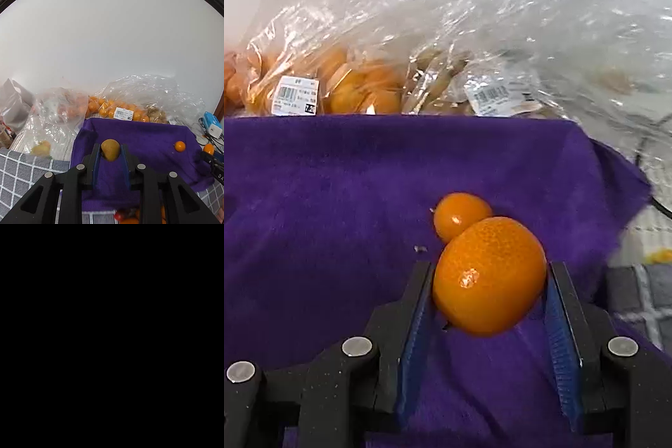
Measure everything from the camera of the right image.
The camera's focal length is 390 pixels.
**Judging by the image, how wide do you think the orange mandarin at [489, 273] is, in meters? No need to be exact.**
About 0.03 meters across.

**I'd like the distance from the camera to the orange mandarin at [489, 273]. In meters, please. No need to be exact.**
The orange mandarin at [489, 273] sits about 0.10 meters away.

